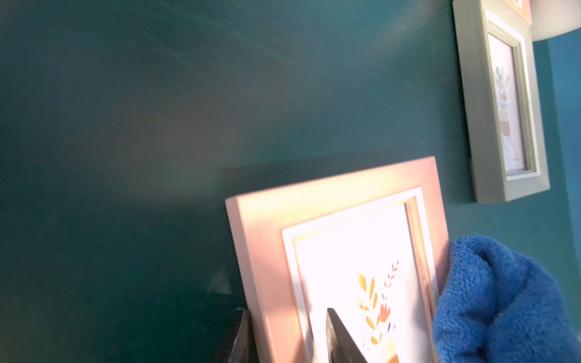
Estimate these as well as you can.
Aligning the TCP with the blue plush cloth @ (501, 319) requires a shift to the right.
